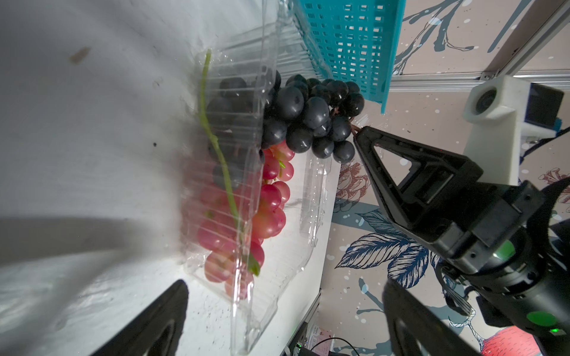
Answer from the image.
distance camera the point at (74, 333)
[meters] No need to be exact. 0.08 m
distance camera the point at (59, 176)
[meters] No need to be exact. 0.07 m
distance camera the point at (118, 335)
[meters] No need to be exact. 0.06 m
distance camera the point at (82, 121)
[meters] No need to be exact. 0.07 m
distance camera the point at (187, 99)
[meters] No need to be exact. 0.11 m
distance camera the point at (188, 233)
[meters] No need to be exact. 0.13 m
